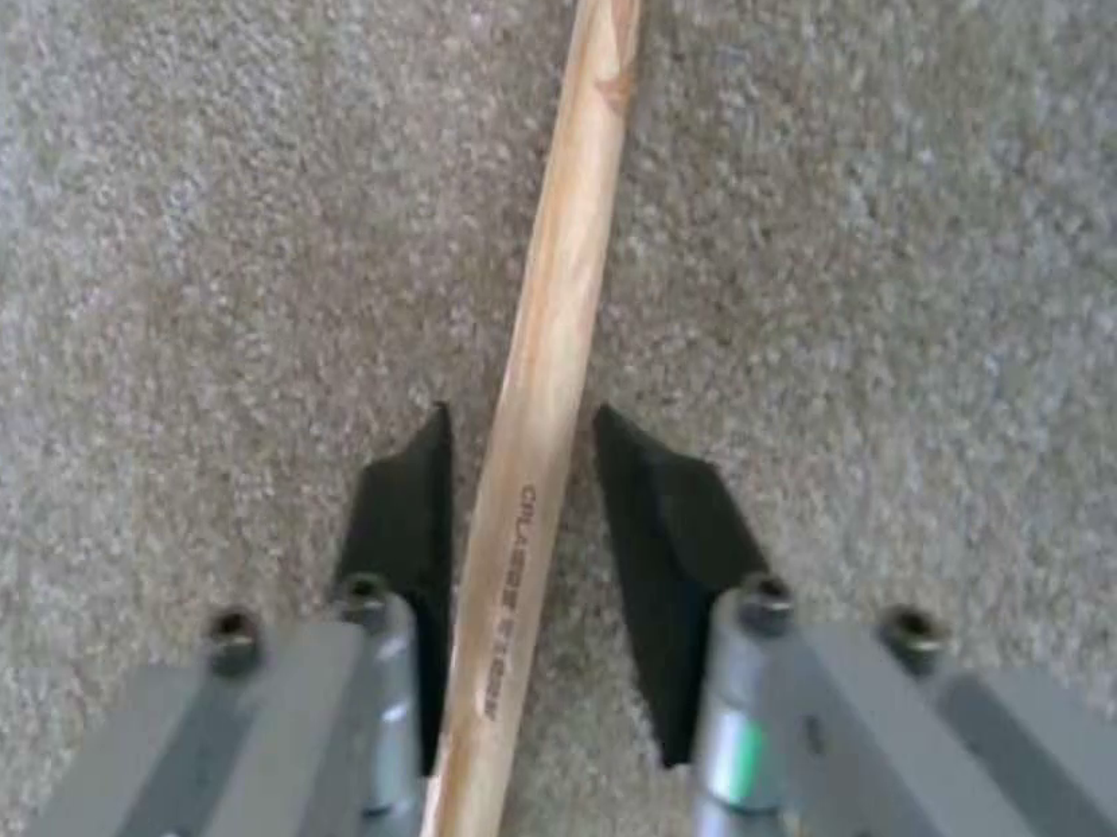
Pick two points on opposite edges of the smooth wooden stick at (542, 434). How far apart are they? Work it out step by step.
Actual size: about 1.8 cm
Edge pixels: (491, 425), (573, 440)
Size in pixels = sqrt((573 - 491)^2 + (440 - 425)^2) = 83 px
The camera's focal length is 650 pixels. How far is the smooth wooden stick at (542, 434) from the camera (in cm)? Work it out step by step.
Depth = focal length * actual size / size in pixels = 650 * 1.8 / 83 = 14.1 cm
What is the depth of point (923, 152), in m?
0.13
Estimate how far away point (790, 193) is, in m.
0.14
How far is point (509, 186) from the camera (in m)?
0.15
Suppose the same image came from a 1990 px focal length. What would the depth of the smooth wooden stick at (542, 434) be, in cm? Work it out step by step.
Depth = focal length * actual size / size in pixels = 1990 * 1.8 / 83 = 43.2 cm
